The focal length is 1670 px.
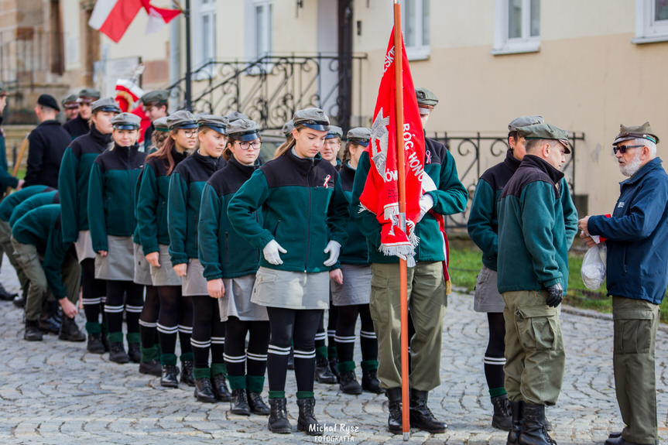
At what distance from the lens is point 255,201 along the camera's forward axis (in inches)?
391

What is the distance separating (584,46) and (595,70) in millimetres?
370

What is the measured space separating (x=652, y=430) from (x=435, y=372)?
149 centimetres

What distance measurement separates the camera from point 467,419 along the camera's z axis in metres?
10.3

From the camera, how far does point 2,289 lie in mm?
18374

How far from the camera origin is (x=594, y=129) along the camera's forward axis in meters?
20.8

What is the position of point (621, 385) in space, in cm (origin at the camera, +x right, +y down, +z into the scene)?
(158, 90, 921)

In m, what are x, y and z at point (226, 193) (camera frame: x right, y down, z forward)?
(-0.69, -0.19, 10.79)

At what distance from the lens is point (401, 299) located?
9638 millimetres

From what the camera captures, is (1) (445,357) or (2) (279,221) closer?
(2) (279,221)

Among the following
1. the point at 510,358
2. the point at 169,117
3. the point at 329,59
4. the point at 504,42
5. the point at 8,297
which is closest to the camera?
the point at 510,358

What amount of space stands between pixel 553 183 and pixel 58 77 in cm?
3928

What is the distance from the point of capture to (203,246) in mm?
10701

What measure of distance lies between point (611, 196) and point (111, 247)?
875 centimetres

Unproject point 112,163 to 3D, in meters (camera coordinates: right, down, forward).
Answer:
(-1.77, -0.47, 13.40)

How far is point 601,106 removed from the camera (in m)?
20.6

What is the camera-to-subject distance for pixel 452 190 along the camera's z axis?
33.4ft

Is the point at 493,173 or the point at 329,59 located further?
the point at 329,59

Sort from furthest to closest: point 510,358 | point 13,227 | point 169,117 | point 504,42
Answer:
point 504,42 > point 13,227 > point 169,117 > point 510,358

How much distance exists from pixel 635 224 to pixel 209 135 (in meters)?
3.58

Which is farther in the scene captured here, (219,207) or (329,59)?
(329,59)

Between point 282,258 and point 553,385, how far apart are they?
1.84m

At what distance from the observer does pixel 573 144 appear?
21069mm
